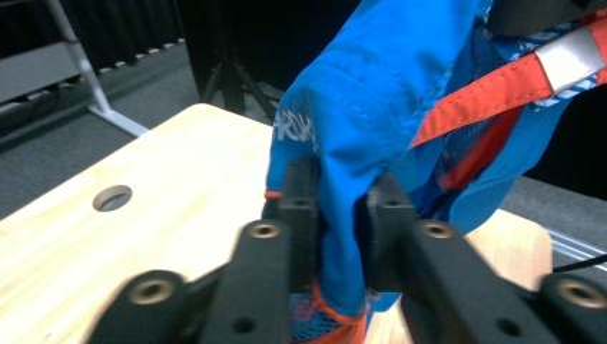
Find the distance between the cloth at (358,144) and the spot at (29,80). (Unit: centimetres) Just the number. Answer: 177.9
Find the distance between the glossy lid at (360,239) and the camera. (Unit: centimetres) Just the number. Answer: Not in the image
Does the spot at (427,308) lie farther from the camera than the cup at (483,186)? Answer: Not found
